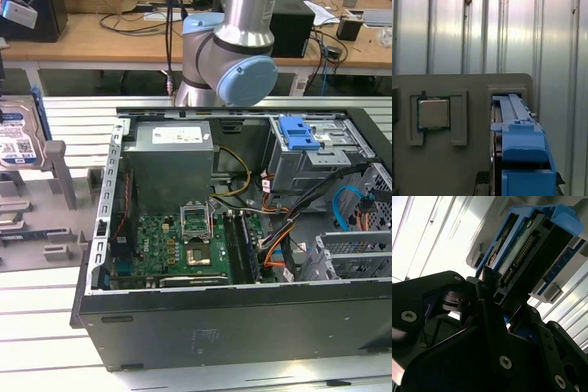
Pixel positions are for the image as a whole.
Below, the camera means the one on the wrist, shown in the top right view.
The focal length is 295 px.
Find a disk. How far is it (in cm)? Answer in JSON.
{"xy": [521, 180], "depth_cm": 11.4}
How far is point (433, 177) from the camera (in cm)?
32.3
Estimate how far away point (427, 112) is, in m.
0.312
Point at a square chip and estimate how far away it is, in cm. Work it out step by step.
Location: (434, 112)
Edge pixels: (418, 113), (449, 113)
Apparent span = 449 - 418 = 31 px
Real span ≈ 3.3 cm
Distance from the camera = focal length * real span / apparent span = 295 * 3.3 / 31 = 31.4 cm
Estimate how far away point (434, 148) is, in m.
0.323
